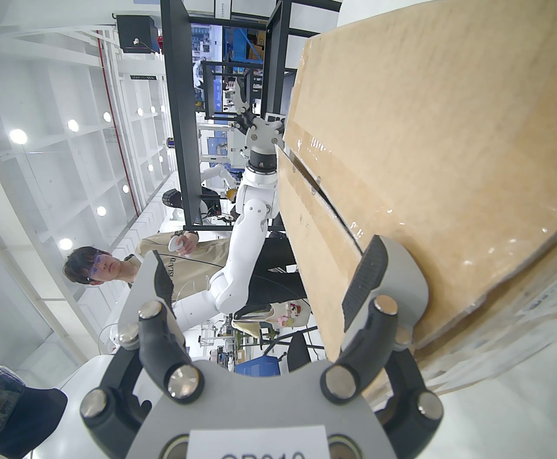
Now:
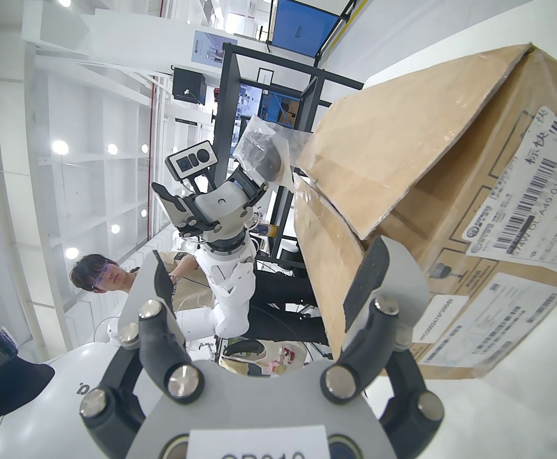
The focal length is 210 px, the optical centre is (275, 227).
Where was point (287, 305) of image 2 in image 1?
[288, 267]
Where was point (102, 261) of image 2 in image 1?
[93, 252]
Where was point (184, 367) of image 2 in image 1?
on the gripper
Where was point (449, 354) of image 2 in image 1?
[467, 384]
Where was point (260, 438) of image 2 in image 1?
on the gripper
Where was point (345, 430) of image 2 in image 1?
on the gripper
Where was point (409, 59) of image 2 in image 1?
out of view
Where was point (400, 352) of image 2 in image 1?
on the gripper
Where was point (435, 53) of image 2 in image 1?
out of view
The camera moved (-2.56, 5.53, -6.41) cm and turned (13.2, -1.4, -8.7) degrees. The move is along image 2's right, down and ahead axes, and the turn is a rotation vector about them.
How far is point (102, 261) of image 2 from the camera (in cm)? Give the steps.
In image 1: (93, 252)
Lens distortion: too large to triangulate
Depth by eye ≈ 107.0 cm
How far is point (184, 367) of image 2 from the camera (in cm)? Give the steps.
In image 1: it moves with the camera, so can't triangulate
Depth by eye ≈ 5.5 cm
